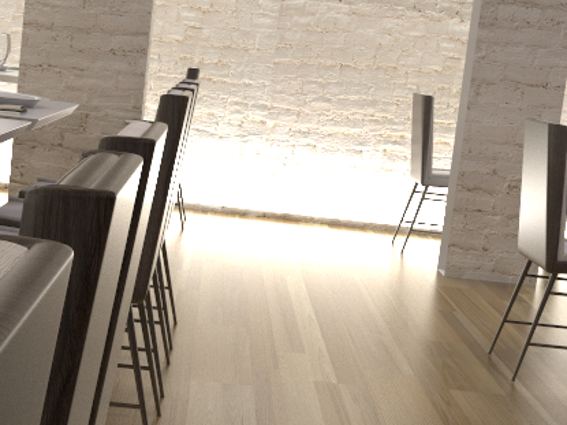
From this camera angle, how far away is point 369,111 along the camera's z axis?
300 inches

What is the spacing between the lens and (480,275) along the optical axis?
6276 mm

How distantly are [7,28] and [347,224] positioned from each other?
2448 mm

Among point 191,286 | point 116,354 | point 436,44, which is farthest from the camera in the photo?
point 436,44

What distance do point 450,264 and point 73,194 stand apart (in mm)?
5431

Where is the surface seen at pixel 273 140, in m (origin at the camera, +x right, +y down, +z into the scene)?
(-0.06, -0.46, 7.63)

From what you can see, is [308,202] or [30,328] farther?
[308,202]

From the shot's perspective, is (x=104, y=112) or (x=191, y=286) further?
(x=104, y=112)

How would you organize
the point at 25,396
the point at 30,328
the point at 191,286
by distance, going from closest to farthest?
the point at 30,328 → the point at 25,396 → the point at 191,286

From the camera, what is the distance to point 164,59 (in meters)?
7.53

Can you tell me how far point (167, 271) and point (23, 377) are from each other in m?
3.89

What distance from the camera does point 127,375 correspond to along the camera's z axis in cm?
373

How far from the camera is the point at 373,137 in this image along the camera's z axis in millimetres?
7652

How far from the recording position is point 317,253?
6521 millimetres

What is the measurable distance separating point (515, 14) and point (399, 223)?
1.63 meters

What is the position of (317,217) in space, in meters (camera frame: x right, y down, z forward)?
(0.22, 0.03, 7.70)

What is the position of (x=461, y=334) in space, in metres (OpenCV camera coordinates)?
(0.72, 0.49, 4.90)

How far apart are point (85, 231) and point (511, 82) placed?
17.8ft

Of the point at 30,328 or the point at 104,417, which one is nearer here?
the point at 30,328

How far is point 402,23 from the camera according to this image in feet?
24.8

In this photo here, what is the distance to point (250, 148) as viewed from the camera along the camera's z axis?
763 cm

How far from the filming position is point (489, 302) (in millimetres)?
5673

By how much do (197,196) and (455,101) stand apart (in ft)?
5.70
